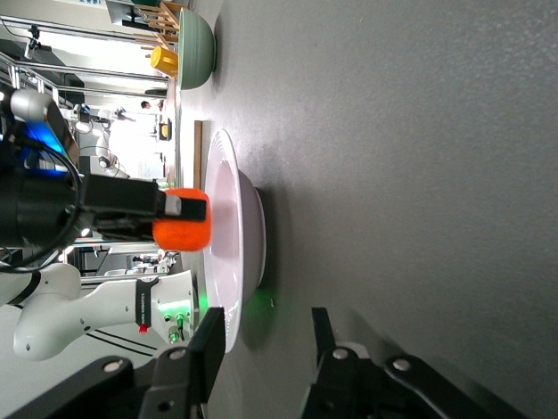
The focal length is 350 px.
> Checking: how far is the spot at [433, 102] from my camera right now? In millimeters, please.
123 mm, roughly.
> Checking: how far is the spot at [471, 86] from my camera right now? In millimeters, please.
108 mm, roughly.
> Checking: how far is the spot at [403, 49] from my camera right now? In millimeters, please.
138 mm, roughly.
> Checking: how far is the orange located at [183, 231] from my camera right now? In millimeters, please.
349 mm, roughly.
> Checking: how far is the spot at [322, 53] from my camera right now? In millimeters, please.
206 mm, roughly.
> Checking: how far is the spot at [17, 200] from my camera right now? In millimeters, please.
320 mm, roughly.
